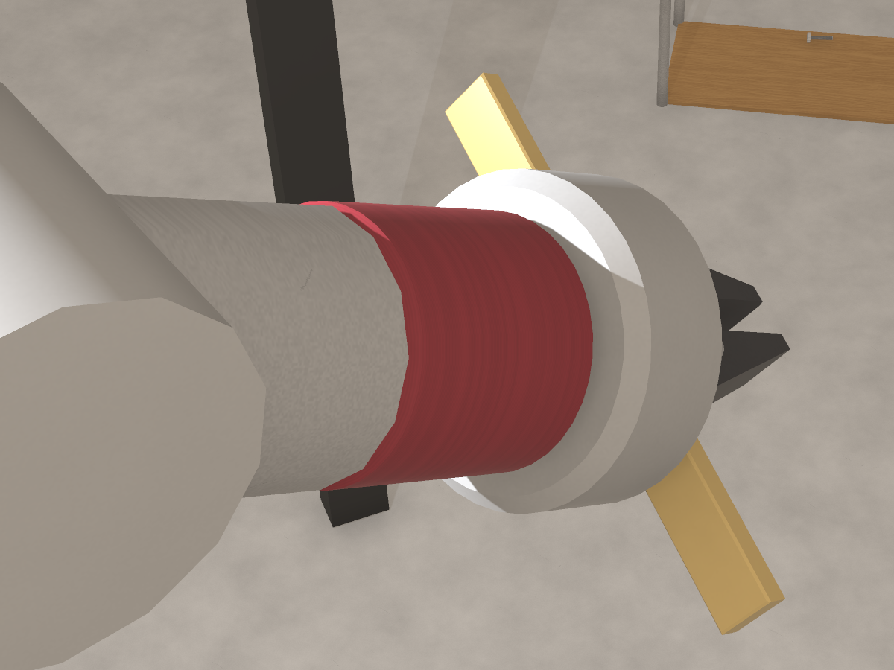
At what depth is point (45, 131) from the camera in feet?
0.942

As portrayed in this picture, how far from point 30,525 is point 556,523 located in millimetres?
1531

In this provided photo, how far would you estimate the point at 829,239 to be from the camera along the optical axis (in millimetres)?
2026

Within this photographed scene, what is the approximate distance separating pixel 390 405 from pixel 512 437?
36mm

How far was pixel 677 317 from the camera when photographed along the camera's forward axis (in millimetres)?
352

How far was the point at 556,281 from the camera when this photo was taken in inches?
13.48

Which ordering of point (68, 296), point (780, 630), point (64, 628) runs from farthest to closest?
1. point (780, 630)
2. point (64, 628)
3. point (68, 296)

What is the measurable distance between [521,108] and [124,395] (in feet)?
6.508

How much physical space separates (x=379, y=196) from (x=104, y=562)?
6.085 feet

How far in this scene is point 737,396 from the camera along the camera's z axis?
1.872m

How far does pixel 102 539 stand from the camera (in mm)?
264

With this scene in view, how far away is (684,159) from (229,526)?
0.693m

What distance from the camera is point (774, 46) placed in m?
2.263

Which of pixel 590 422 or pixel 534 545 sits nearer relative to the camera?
pixel 590 422

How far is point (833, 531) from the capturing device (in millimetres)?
1747

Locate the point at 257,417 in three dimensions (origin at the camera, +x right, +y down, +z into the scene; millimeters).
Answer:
(-27, 12, 269)

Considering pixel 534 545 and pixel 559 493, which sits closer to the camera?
pixel 559 493

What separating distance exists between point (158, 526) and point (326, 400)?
0.133 ft

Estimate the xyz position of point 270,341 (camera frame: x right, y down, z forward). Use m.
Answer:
(-0.027, 0.001, 0.289)

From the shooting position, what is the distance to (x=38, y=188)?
0.259 meters

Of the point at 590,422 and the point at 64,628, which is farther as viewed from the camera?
the point at 590,422

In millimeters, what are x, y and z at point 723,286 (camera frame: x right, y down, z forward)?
(60, -10, 416)

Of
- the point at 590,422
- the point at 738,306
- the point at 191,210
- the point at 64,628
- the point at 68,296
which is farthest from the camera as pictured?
the point at 738,306
